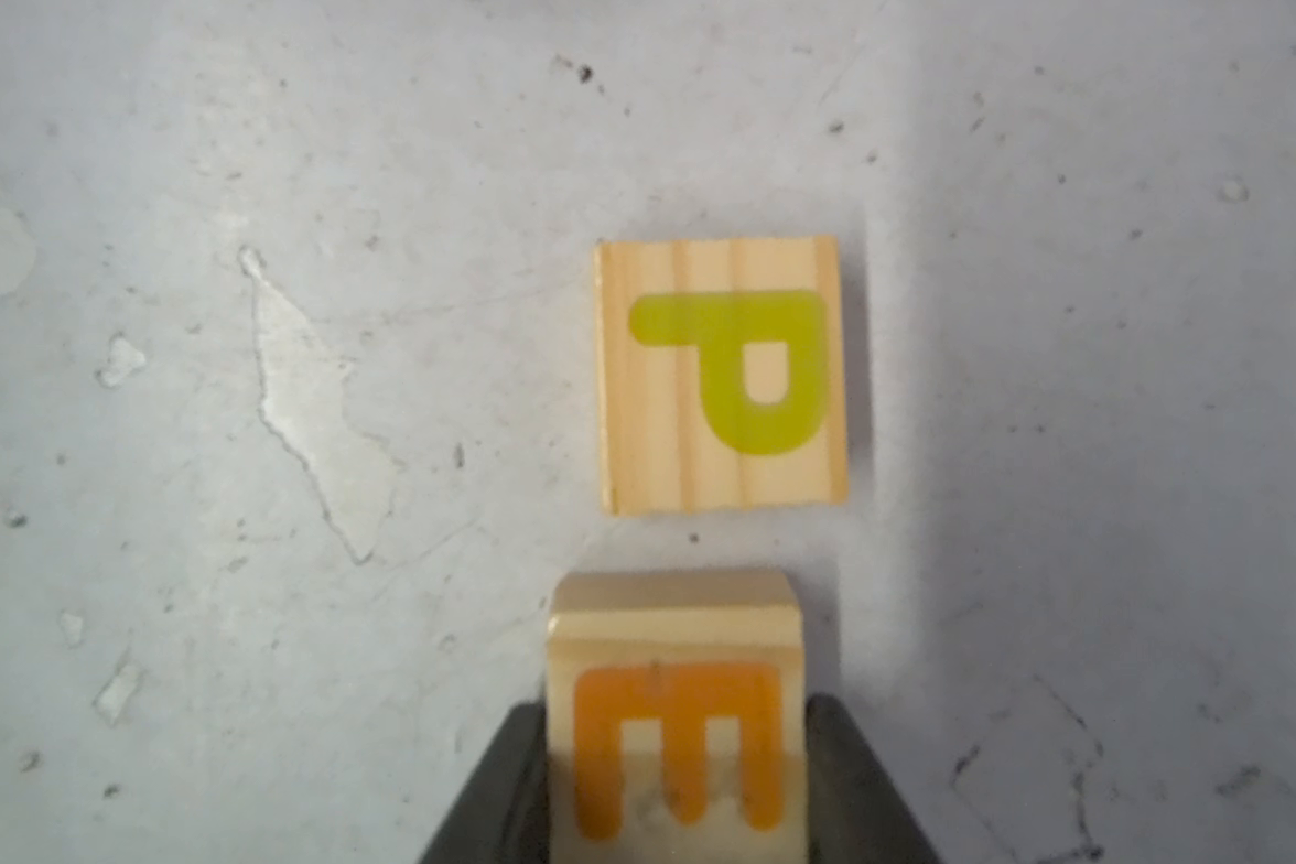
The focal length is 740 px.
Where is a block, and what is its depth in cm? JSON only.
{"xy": [719, 319], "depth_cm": 8.7}
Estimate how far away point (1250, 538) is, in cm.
10.7
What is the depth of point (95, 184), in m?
0.10
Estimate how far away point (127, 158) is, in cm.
9.5
